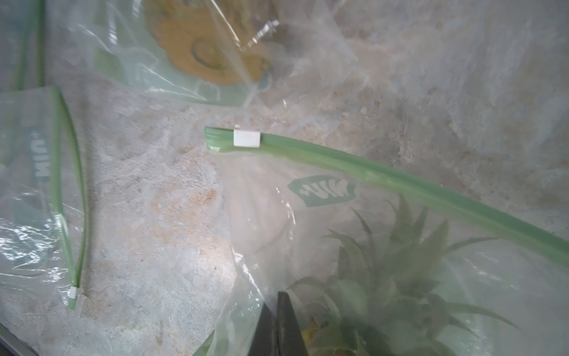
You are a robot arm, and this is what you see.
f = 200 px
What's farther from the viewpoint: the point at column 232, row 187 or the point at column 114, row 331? point at column 114, row 331
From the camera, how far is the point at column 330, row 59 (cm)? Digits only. 19.3
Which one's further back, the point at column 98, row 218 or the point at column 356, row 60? point at column 98, row 218
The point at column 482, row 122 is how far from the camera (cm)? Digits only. 16.5
